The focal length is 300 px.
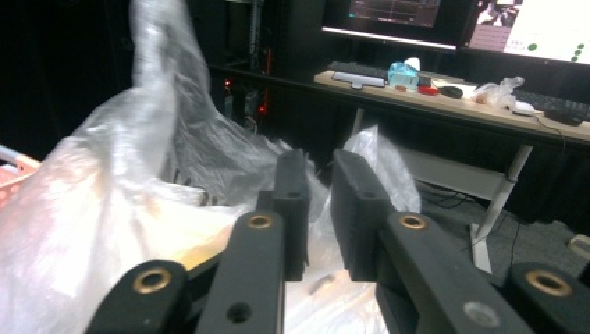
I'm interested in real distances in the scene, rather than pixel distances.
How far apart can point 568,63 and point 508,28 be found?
23.7 centimetres

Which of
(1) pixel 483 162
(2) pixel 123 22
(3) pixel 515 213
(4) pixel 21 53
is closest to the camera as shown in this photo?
(4) pixel 21 53

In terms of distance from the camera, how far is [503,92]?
1.01 m

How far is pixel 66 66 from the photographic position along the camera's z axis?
1.23 meters

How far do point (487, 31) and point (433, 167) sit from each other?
650mm

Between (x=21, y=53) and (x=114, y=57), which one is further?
(x=114, y=57)

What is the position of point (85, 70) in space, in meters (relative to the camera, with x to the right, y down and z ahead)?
(-0.897, -0.415, 1.289)

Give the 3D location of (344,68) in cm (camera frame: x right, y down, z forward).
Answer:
(21.2, -41.6, 128.5)

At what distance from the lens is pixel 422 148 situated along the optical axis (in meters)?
1.55

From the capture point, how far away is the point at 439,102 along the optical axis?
1.01 meters

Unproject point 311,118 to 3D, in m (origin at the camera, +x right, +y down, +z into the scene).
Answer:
(0.099, -0.285, 1.812)

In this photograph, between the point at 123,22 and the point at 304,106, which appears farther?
the point at 304,106

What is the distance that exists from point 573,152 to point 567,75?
1.647 feet

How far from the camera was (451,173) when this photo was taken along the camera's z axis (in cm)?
150.9

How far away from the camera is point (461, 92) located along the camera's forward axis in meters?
1.09

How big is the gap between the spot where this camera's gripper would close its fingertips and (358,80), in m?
1.11

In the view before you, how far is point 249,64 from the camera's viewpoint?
75.26 inches

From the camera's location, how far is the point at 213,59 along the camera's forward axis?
1.52 m

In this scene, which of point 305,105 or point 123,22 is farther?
point 305,105

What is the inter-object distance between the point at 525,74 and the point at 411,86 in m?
0.50

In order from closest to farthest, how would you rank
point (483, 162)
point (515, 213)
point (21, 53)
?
point (21, 53) → point (483, 162) → point (515, 213)

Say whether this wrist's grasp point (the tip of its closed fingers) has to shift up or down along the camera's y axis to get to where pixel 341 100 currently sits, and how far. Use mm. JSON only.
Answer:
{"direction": "up", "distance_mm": 224}

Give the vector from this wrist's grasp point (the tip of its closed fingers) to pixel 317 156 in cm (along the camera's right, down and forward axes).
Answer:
(13.5, -6.9, 174.4)

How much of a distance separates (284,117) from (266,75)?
2.983 feet

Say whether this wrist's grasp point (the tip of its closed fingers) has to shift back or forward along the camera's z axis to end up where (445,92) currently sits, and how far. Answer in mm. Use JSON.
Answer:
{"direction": "forward", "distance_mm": 987}

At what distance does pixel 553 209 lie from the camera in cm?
159.5

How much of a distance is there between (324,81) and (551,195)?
1.39 meters
